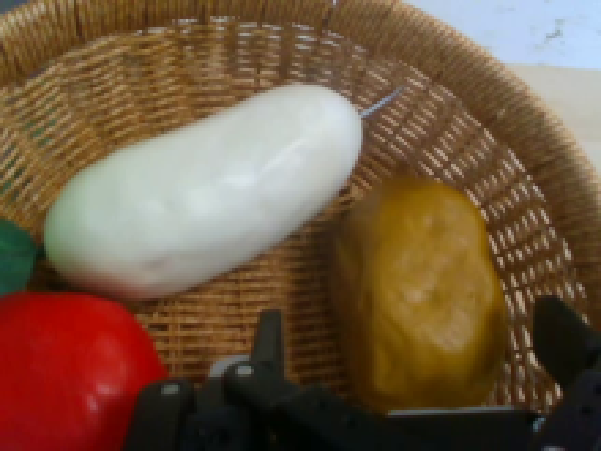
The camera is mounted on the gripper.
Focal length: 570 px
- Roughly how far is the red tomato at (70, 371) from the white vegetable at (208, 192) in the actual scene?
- 7.0 centimeters
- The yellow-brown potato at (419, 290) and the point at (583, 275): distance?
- 6.0 centimeters
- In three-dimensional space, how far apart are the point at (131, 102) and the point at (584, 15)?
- 28.6 centimeters
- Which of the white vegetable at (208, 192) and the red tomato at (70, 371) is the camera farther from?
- the white vegetable
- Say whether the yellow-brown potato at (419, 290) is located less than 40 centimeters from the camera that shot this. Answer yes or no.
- yes
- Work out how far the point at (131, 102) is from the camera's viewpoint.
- 24.5 centimeters
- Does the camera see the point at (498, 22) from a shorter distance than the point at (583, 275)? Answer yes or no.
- no
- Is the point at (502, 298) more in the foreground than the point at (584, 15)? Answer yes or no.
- yes
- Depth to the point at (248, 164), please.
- 20.0 centimeters
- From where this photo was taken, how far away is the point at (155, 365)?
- 17.7 centimeters
